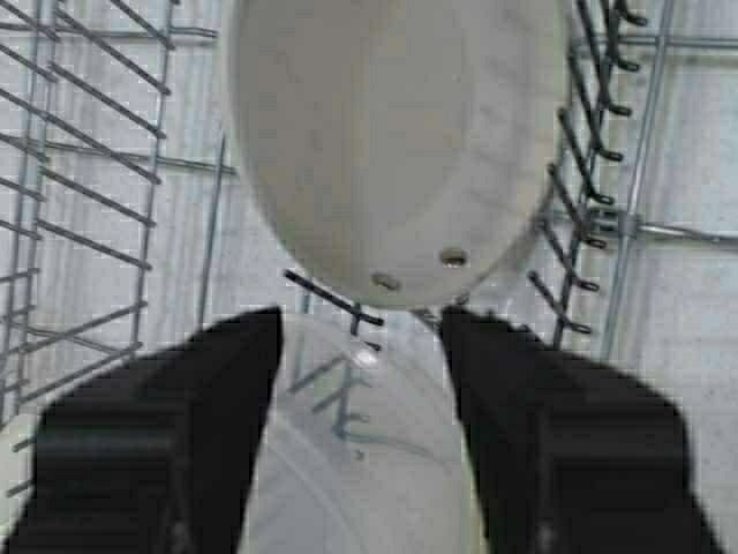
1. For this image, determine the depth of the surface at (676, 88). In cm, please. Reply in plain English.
32.1cm or so.
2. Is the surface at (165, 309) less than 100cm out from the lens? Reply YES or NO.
YES
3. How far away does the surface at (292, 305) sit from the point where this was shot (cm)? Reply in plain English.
Roughly 42.1cm from the viewpoint.
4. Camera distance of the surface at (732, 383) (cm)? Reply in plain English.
I'd estimate 31.9cm.
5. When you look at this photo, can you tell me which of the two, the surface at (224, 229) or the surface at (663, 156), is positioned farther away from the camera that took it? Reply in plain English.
The surface at (224, 229) is further away.
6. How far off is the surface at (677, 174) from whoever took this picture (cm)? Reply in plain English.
Its depth is about 32.4cm.
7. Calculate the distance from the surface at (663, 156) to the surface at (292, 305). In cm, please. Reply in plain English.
It comes to 20.3cm.
